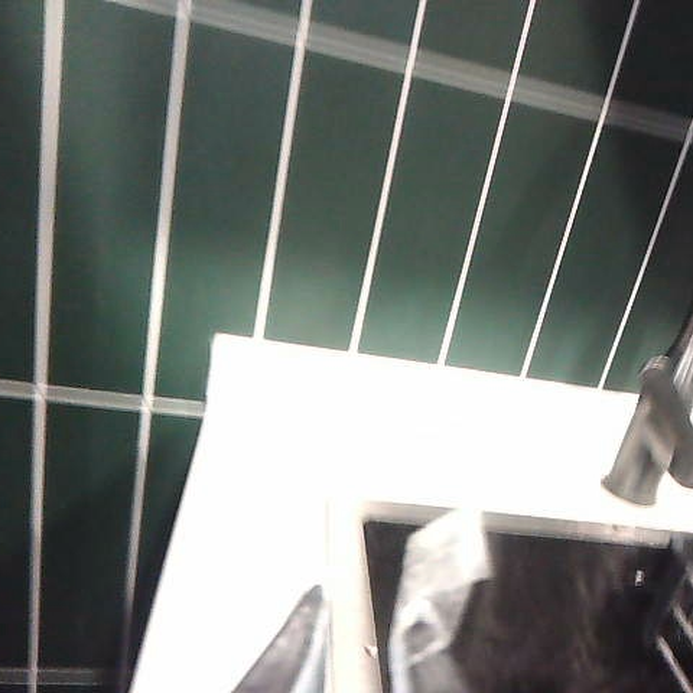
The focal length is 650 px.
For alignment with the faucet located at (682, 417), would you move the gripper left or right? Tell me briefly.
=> To center on the faucet located at (682, 417), the arm must translate right.
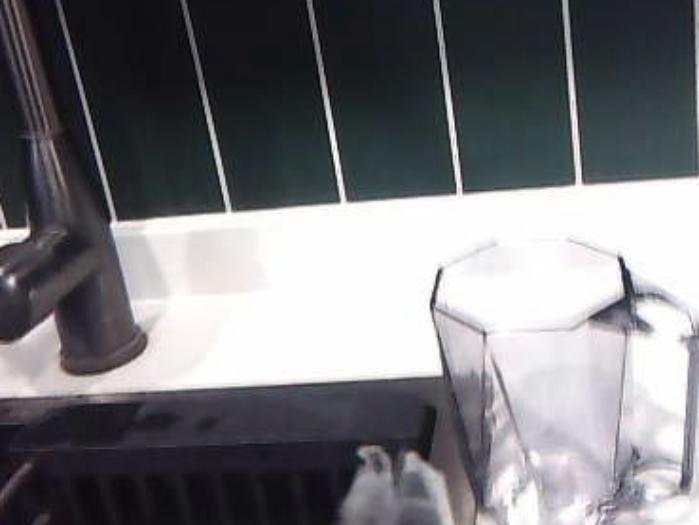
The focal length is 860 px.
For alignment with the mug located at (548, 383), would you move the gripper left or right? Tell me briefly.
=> To center on the mug located at (548, 383), the arm must translate right.
